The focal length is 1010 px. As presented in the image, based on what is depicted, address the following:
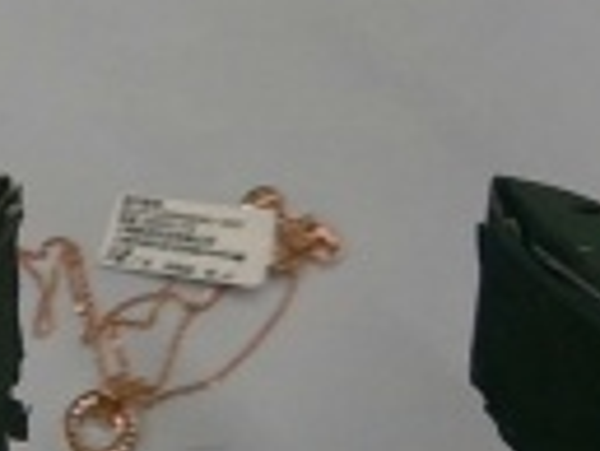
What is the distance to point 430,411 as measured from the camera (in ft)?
0.560

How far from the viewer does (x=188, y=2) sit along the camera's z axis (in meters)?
0.207

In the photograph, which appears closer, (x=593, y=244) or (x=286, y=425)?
(x=593, y=244)

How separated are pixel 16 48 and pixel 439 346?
102 mm

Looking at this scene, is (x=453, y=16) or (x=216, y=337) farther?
(x=453, y=16)

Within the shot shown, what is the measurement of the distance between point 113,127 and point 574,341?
12.3 centimetres

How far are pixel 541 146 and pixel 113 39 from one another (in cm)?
8.6

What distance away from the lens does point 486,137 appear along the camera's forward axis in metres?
0.195

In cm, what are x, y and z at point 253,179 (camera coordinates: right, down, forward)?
(-0.9, -0.9, 18.9)

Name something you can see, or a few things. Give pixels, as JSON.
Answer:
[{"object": "thin rose-gold necklace", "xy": [169, 318]}]

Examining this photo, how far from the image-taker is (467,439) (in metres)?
0.169

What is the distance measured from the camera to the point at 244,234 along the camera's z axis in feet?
0.591

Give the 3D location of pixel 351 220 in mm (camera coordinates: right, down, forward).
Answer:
(9, -1, 186)

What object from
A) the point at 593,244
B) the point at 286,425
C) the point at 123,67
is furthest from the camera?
the point at 123,67

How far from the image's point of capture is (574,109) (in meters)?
0.199

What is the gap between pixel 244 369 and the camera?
17.2 cm

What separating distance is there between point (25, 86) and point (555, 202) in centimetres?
12.6

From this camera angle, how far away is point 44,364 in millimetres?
170
